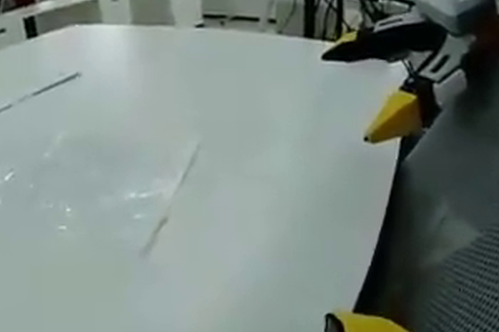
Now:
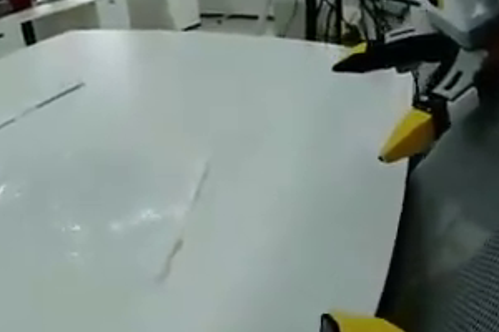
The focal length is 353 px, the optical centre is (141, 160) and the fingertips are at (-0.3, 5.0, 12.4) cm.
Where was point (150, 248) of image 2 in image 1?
[137, 225]
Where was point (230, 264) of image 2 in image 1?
[216, 242]
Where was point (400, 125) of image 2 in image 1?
[385, 106]
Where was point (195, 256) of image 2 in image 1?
[183, 235]
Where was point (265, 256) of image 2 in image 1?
[251, 236]
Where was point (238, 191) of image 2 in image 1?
[227, 174]
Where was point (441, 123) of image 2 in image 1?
[428, 105]
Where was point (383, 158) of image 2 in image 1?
[368, 138]
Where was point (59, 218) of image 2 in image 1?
[49, 199]
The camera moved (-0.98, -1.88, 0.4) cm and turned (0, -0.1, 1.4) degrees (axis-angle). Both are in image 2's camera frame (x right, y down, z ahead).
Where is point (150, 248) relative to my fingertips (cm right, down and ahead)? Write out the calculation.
Match in image 1: (137, 225)
Lens distortion: small
Corrected for the turn = (137, 225) rotated by (0, 0.1, -1.4) degrees = (139, 225)
Shift in y = 225 - 248 = -23 px
Pixels from centre = 225 - 160 = 65 px
Depth = (focal length * move down - pixels from centre * move ahead) / shift = (353 * (-1.88) - 65 * 0.4) / (-23) = (-663.64 - 26) / (-23) = -689.64 / (-23) = 30.0 cm
Right of the camera ≈ 0.8 cm
Down from the camera ≈ 7.7 cm
From the fingertips = (right, down, depth) - fingertips = (0.8, 7.7, 30.0) - (-0.3, 5.0, 12.4) = (1.1, 2.7, 17.6) cm
Between the fingers? no
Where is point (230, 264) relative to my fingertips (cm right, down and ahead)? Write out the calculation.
Match in image 1: (216, 242)
Lens distortion: too large to triangulate
Estimated depth ≈ 26.4 cm
Right of the camera ≈ 7.0 cm
Down from the camera ≈ 8.3 cm
From the fingertips = (right, down, depth) - fingertips = (7.0, 8.3, 26.4) - (-0.3, 5.0, 12.4) = (7.3, 3.3, 14.0) cm
Between the fingers? no
